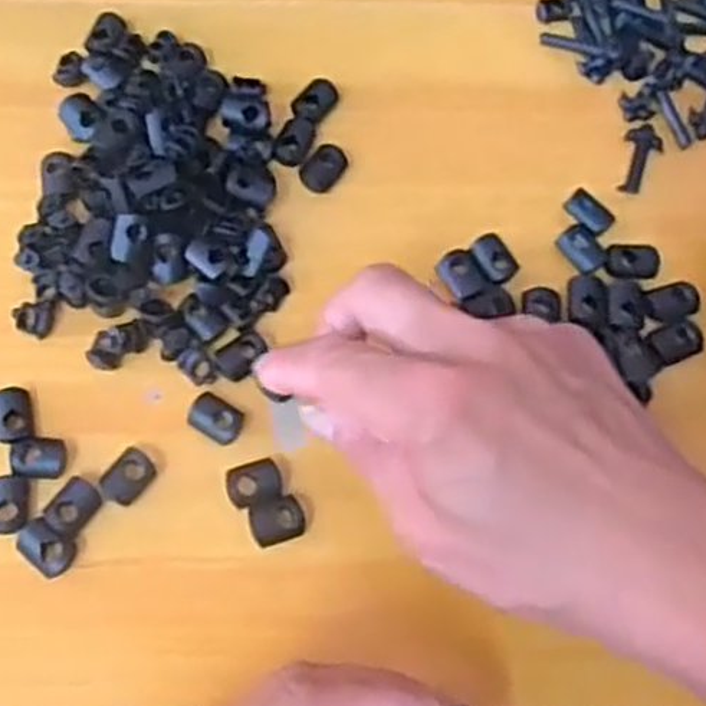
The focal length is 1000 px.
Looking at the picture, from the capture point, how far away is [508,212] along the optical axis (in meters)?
0.429

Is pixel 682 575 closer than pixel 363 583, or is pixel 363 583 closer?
pixel 682 575

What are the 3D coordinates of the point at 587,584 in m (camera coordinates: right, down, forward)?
(0.063, 0.062, 0.294)

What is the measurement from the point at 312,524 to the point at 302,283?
0.096m

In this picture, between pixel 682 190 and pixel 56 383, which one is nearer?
pixel 56 383

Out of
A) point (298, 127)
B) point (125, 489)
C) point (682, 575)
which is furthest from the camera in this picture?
point (298, 127)

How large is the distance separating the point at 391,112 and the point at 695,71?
13.7cm

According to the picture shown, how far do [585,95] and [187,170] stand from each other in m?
0.182

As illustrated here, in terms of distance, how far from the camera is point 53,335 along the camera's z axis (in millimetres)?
387

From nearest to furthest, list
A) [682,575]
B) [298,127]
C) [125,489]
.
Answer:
[682,575] → [125,489] → [298,127]

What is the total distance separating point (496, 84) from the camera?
44.6 cm

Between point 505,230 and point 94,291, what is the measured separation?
0.566ft

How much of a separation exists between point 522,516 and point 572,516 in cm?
1.3

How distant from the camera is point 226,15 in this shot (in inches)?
17.34

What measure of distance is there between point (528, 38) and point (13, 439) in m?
0.285

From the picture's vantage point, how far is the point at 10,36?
417 millimetres

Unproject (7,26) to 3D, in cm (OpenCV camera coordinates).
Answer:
(-15.3, -14.5, 41.7)

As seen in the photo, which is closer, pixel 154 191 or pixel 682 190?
pixel 154 191

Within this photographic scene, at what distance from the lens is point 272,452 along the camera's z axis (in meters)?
0.384

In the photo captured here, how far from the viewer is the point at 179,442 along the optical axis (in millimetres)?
378

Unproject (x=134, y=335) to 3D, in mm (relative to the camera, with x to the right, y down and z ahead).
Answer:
(-86, -7, 388)

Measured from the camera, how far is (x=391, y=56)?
444 mm

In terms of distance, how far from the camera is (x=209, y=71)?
16.77 inches
